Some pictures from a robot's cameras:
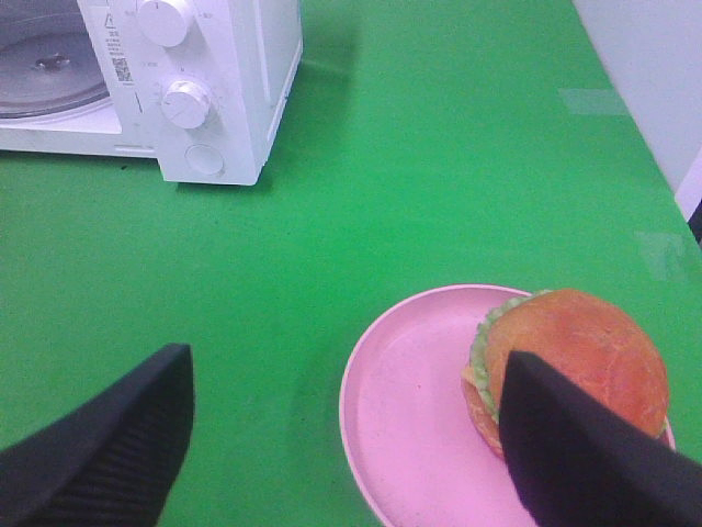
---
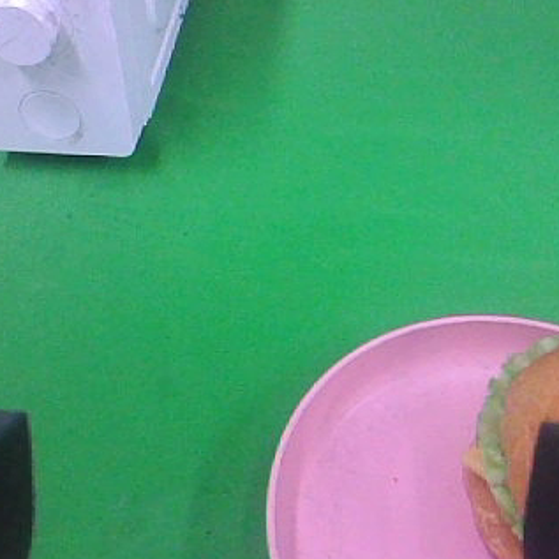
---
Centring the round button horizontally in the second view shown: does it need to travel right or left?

right

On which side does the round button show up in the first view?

left

